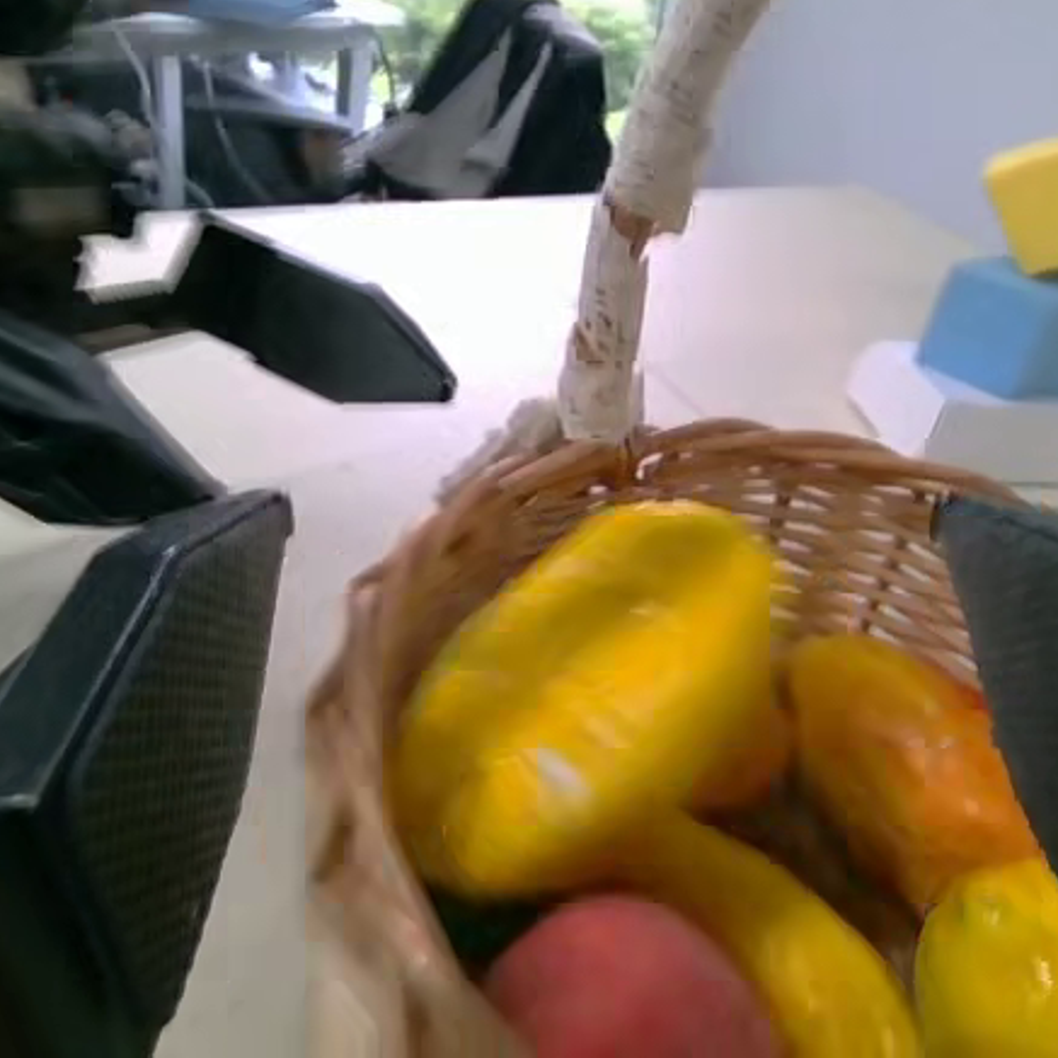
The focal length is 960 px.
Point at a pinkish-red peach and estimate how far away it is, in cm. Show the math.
Location: (621, 986)
Edge pixels: (490, 976), (739, 976)
Size in the image = 739 - 490 = 249 px
Physical size ~ 4.3 cm
Distance = focal length * physical size / size in the image = 960 * 4.3 / 249 = 16.6 cm
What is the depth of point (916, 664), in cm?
24.1
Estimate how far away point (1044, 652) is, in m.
0.081
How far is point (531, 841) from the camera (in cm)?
16.5
